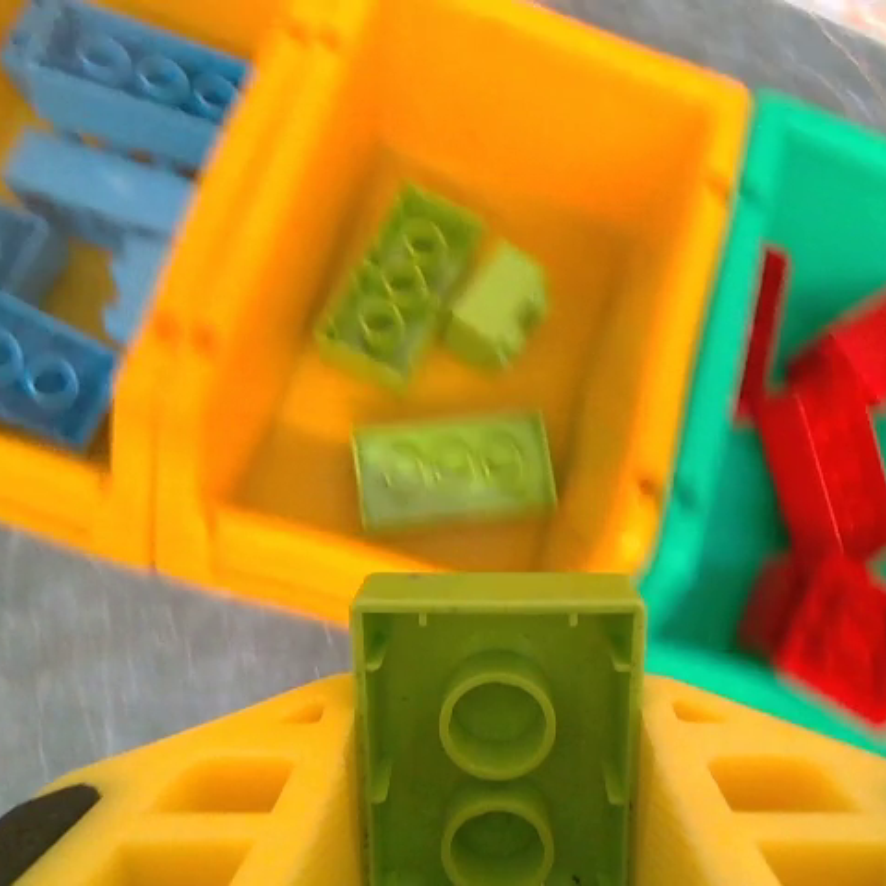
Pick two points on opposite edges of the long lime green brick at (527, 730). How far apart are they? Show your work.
Physical size ≈ 3.0 cm
Opposite edges: (359, 730), (637, 730)
Size in the image = 637 - 359 = 278 px
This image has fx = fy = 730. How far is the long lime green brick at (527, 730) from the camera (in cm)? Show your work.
Depth = focal length * physical size / size in the image = 730 * 3.0 / 278 = 7.9 cm
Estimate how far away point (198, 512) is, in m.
0.186
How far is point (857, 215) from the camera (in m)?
0.231
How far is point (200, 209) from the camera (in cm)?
17.5
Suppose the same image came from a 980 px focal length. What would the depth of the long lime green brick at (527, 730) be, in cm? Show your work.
Depth = focal length * physical size / size in the image = 980 * 3.0 / 278 = 10.6 cm
